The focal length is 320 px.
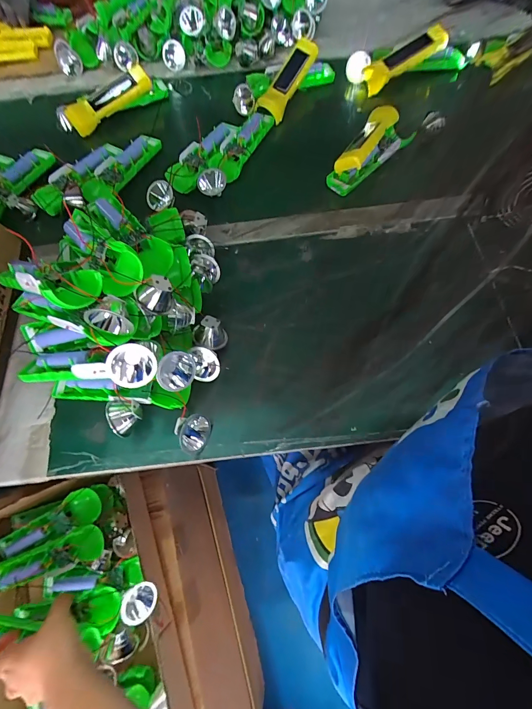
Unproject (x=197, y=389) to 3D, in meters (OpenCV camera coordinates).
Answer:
(-0.083, 0.043, 0.392)

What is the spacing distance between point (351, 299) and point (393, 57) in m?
0.539

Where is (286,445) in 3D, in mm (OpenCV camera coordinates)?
(23, 104, 368)

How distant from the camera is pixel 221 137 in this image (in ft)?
1.803

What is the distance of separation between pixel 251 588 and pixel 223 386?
2.660ft

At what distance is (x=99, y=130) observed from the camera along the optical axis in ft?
1.976

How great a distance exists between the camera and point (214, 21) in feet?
1.961

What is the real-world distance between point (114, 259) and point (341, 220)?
31.9 centimetres

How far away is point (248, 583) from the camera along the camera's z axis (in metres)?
0.923

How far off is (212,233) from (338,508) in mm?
400

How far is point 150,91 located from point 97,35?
0.614 ft

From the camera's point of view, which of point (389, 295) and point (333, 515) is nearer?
point (333, 515)

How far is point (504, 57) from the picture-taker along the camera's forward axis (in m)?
0.609

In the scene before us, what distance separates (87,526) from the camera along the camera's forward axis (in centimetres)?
45.8

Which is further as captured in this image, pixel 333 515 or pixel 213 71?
pixel 213 71

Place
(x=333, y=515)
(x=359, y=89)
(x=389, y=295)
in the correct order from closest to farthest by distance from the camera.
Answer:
(x=333, y=515) → (x=389, y=295) → (x=359, y=89)

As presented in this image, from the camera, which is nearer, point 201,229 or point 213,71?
point 201,229

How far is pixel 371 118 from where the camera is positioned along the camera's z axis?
0.526m

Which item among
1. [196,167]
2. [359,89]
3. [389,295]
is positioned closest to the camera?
[389,295]

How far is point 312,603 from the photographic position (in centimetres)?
36.7

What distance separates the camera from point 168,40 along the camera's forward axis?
61.6 cm

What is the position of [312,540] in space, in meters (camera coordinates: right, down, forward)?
(0.056, 0.223, 0.388)

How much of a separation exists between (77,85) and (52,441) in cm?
68.6
